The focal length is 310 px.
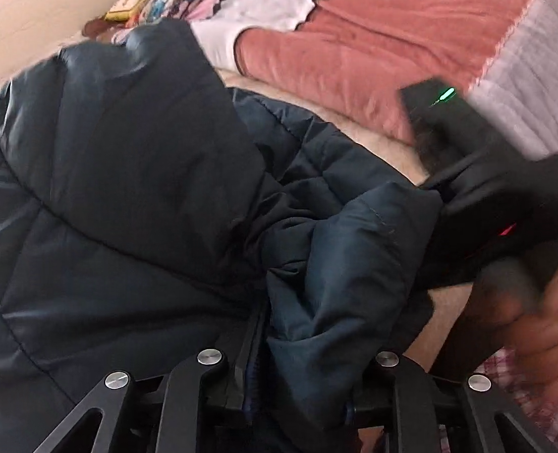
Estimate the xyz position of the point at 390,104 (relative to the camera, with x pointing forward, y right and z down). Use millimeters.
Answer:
(331, 131, -146)

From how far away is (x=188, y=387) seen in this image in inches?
2.74

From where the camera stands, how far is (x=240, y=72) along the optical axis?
0.510 meters

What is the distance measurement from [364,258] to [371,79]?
33.9 cm

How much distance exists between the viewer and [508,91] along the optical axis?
31.6 centimetres

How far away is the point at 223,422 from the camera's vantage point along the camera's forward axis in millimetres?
70

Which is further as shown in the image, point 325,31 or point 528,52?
point 325,31

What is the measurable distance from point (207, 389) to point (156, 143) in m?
0.103

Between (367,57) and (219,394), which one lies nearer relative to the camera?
(219,394)

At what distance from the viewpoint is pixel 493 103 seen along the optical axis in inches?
12.35

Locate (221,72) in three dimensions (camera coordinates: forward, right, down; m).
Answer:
(0.537, -0.115, -0.296)

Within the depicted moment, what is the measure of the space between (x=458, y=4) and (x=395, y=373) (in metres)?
0.613

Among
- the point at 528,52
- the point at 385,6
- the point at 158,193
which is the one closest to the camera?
the point at 158,193

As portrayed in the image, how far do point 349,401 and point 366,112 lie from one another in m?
0.348

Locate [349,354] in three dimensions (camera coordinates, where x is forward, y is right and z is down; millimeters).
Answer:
(78, 19, 36)

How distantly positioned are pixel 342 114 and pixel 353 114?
26mm

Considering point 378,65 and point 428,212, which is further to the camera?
point 378,65

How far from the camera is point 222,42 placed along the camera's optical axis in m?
0.492

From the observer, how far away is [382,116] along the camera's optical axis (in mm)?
339

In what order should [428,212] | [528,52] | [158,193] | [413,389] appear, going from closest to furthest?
[413,389] → [428,212] → [158,193] → [528,52]

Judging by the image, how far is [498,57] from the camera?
0.332 meters

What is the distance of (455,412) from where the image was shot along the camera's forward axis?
6.1cm

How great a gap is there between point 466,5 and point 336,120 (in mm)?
366
